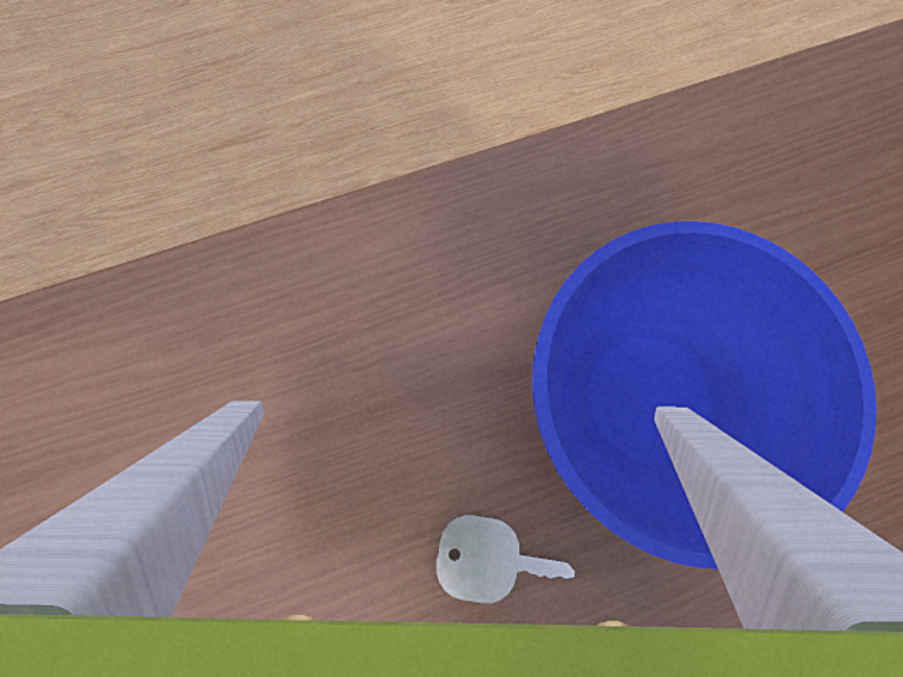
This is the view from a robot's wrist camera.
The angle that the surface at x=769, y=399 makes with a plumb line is 37 degrees.
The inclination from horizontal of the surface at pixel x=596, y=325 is 49 degrees.
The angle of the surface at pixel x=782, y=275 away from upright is 9 degrees.
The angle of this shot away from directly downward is 12 degrees.
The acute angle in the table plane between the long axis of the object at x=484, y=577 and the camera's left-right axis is 9 degrees.
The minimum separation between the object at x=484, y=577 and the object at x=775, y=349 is 0.031 meters.
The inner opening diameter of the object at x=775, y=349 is 0.091 meters.
